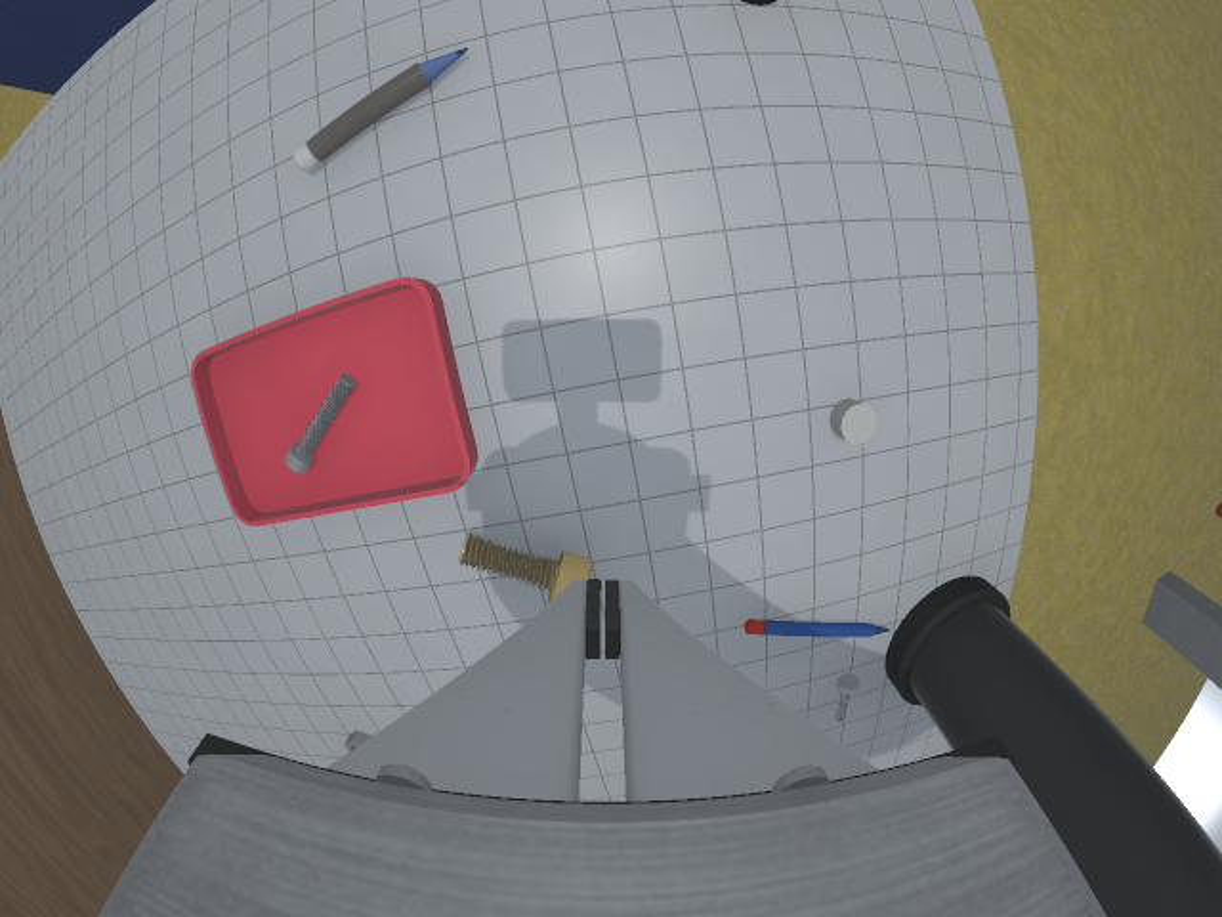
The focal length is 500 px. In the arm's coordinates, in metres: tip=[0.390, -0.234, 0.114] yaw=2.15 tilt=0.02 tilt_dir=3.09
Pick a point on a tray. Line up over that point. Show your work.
Tray: at (369, 428)
Where the gripper would land: (599, 424)
Offset right in the image ≈ -0.102 m
Offset up in the image ≈ -0.001 m
Image right, in the arm's axes = (cos(yaw), sin(yaw)) = (cos(2.15), sin(2.15)) = (-0.547, 0.837)
Image up, in the arm's axes = (-sin(yaw), cos(yaw)) = (-0.837, -0.547)
Move = offset right * image right + offset up * image up = -0.102 * (-0.547, 0.837) + (-0.001) * (-0.837, -0.547) = (0.057, -0.085) m
Goal = tip + move = (0.390, -0.234) + (0.057, -0.085) = (0.447, -0.319) m
Length of the move = sqrt(0.057^2 + (-0.085)^2) = 0.102 m
Lined up before moving (within 0.02 m)? 0.102 >= 0.02, so no
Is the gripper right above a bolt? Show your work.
Bolt: at (526, 564)
Where the gripper would land: (599, 424)
Offset right in the image ≈ -0.032 m
Offset up in the image ≈ -0.058 m
Image right, in the arm's axes = (cos(yaw), sin(yaw)) = (cos(2.15), sin(2.15)) = (-0.547, 0.837)
Image up, in the arm's axes = (-sin(yaw), cos(yaw)) = (-0.837, -0.547)
Move = offset right * image right + offset up * image up = -0.032 * (-0.547, 0.837) + (-0.058) * (-0.837, -0.547) = (0.066, 0.005) m
Goal = tip + move = (0.390, -0.234) + (0.066, 0.005) = (0.456, -0.229) m
Length of the move = sqrt(0.066^2 + 0.005^2) = 0.066 m
Lined up (within 0.02 m)? 0.066 >= 0.02, so no
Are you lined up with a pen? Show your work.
Pen: at (812, 629)
Where the gripper would land: (599, 424)
Offset right in the image ≈ 0.113 m
Offset up in the image ≈ -0.107 m
Image right, in the arm's axes = (cos(yaw), sin(yaw)) = (cos(2.15), sin(2.15)) = (-0.547, 0.837)
Image up, in the arm's axes = (-sin(yaw), cos(yaw)) = (-0.837, -0.547)
Move = offset right * image right + offset up * image up = 0.113 * (-0.547, 0.837) + (-0.107) * (-0.837, -0.547) = (0.028, 0.153) m
Goal = tip + move = (0.390, -0.234) + (0.028, 0.153) = (0.418, -0.081) m
Length of the move = sqrt(0.028^2 + 0.153^2) = 0.156 m
Lined up (within 0.02 m)? 0.156 >= 0.02, so no
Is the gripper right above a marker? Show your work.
Marker: at (371, 109)
Where the gripper would land: (599, 424)
Offset right in the image ≈ -0.096 m
Offset up in the image ≈ 0.138 m
Image right, in the arm's axes = (cos(yaw), sin(yaw)) = (cos(2.15), sin(2.15)) = (-0.547, 0.837)
Image up, in the arm's axes = (-sin(yaw), cos(yaw)) = (-0.837, -0.547)
Move = offset right * image right + offset up * image up = -0.096 * (-0.547, 0.837) + 0.138 * (-0.837, -0.547) = (-0.063, -0.156) m
Goal = tip + move = (0.390, -0.234) + (-0.063, -0.156) = (0.327, -0.390) m
Length of the move = sqrt((-0.063)^2 + (-0.156)^2) = 0.168 m
Lined up (within 0.02 m)? 0.168 >= 0.02, so no
